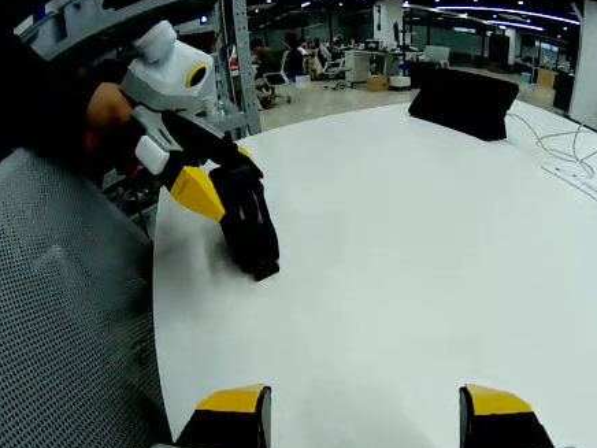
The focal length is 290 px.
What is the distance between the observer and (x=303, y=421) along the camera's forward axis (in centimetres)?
14.7

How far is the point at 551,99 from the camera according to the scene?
11.169ft

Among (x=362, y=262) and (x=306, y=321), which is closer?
(x=306, y=321)

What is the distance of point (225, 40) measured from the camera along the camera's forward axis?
1.278 m

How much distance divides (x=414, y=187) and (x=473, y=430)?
318mm

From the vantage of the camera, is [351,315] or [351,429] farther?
[351,315]

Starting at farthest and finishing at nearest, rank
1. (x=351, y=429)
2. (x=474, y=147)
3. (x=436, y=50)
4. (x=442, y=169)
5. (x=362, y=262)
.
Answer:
(x=436, y=50) > (x=474, y=147) > (x=442, y=169) > (x=362, y=262) > (x=351, y=429)

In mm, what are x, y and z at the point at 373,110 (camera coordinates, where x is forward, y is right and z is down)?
(674, 175, -289)

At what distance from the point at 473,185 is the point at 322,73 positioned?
4.943m

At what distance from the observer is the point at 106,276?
0.800 ft

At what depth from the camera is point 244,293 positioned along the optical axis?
0.801 feet

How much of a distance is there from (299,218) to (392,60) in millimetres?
4809

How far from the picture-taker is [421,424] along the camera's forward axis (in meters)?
0.129

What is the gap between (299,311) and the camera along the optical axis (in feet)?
0.718

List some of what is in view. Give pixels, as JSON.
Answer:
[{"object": "grey mesh chair", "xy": [32, 328]}]

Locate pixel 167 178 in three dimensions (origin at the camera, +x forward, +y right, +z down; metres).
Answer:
(0.220, -0.108, -0.038)

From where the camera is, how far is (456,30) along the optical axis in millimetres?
4300

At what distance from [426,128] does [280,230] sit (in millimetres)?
411
